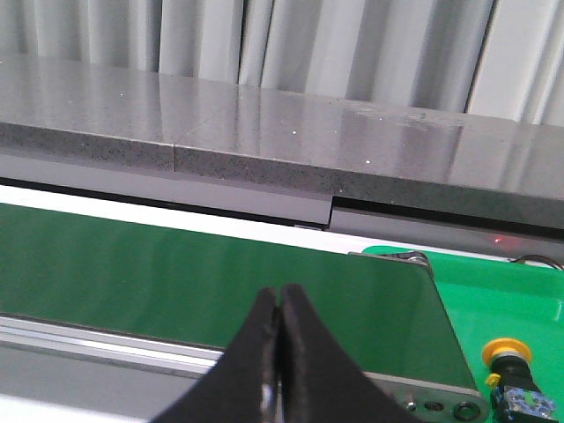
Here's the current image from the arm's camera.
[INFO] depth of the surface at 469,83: 43 inches
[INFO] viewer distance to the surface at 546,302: 19 inches
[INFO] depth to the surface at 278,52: 44 inches
